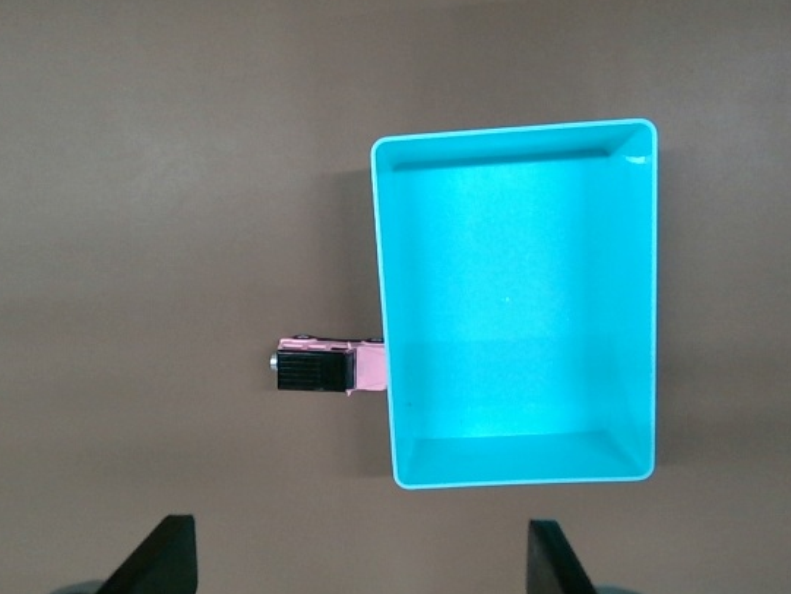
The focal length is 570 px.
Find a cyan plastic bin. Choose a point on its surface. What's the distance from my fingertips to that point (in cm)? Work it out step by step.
Where the fingertips would meet: at (366, 528), depth: about 16.4 cm
Cyan plastic bin: at (519, 231), depth: about 59.8 cm
Forward = object depth - fingertip depth = 59.8 - 16.4 = 43.4 cm
Right of the fingertips: about 13.3 cm
Down from the fingertips: about -15.6 cm
Distance = sqrt(forward^2 + right^2 + down^2) = sqrt(43.4^2 + 13.3^2 + (-15.6)^2) = 48.0 cm
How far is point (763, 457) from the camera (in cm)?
62.2
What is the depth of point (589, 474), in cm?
53.8
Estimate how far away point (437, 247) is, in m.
0.606
